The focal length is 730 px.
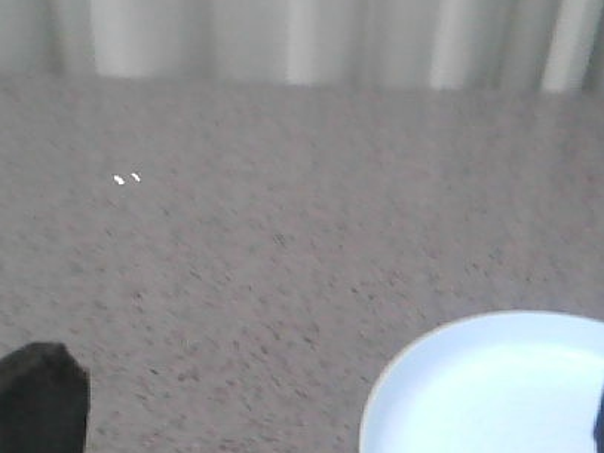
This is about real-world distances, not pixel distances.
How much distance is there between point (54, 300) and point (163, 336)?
0.07 meters

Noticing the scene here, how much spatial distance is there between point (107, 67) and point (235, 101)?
0.424ft

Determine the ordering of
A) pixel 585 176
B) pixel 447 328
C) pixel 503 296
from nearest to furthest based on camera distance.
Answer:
pixel 447 328 < pixel 503 296 < pixel 585 176

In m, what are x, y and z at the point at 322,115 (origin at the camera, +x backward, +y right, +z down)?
(-0.611, 0.018, -0.093)

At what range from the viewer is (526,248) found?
1.488 ft

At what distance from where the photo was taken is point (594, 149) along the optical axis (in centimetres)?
56.3

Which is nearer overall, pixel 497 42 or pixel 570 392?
pixel 570 392

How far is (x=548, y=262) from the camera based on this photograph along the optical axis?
442mm

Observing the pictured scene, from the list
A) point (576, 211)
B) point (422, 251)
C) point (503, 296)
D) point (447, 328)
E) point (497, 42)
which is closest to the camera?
point (447, 328)

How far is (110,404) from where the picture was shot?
1.155ft

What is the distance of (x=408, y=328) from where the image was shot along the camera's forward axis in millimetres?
394

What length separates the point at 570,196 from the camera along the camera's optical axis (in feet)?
1.66

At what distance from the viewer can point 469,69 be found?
2.169 feet

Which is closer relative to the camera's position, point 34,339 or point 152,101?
point 34,339

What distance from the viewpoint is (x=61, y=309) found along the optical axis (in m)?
0.41

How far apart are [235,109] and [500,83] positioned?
25.4 cm

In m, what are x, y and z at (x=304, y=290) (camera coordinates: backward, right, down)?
(-0.421, 0.002, 0.037)

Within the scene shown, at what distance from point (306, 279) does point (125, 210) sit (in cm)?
14.0

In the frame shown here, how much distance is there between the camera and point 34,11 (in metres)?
0.66

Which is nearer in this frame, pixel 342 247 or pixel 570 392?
pixel 570 392

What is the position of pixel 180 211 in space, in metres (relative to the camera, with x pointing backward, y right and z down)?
(-0.488, -0.080, -0.010)

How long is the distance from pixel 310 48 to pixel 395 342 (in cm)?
34.4

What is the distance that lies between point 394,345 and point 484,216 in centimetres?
14.2
